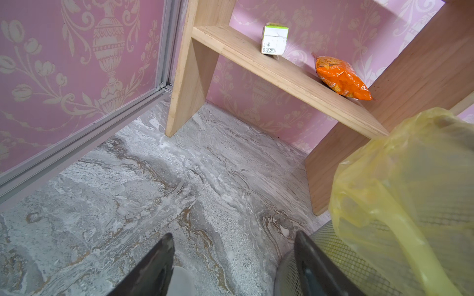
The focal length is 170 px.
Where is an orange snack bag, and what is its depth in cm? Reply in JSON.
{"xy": [336, 73], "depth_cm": 33.5}
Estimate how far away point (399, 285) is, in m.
0.103
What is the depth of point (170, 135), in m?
0.372
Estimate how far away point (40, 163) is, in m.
0.275
